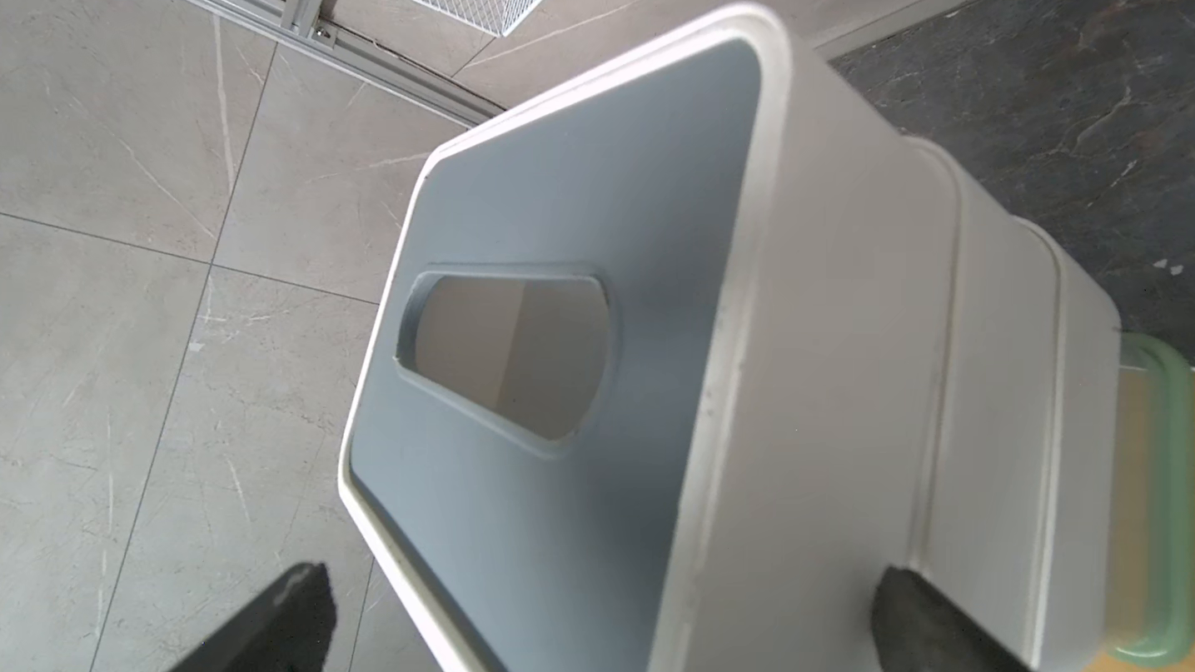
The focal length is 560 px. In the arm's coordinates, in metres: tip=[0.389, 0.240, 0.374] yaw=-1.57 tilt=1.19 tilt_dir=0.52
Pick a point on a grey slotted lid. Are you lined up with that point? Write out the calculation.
Grey slotted lid: pixel (556, 466)
Where the gripper would land, going straight down: (614, 592)
Gap right in the picture ~ -0.018 m
Gap up in the picture ~ 0.021 m
Picture right, in the arm's axes = (cos(yaw), sin(yaw)) = (cos(-1.57), sin(-1.57)) = (0.001, -1.000)
Picture up, in the arm's axes = (-sin(yaw), cos(yaw)) = (1.000, 0.001)
Move = gap right * picture right + gap up * picture up = -0.018 * (0.001, -1.000) + 0.021 * (1.000, 0.001) = (0.021, 0.018) m
Target = tip + move = (0.389, 0.240) + (0.021, 0.018) = (0.410, 0.258) m
Length of the move = sqrt(0.021**2 + 0.018**2) = 0.028 m
Lined up (within 0.02 m)? 0.028 >= 0.02, so no
